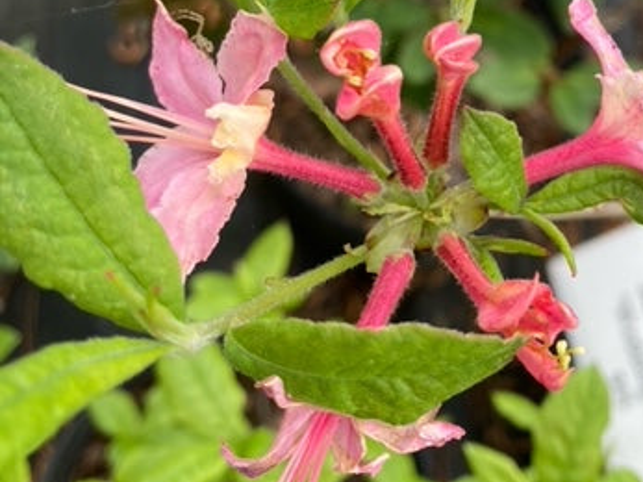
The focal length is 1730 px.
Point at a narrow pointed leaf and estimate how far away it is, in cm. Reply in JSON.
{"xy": [367, 364], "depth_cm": 27.7}
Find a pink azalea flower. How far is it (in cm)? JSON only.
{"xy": [210, 132], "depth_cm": 32.5}
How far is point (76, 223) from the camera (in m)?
0.287
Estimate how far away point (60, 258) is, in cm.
28.6
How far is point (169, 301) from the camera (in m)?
0.291
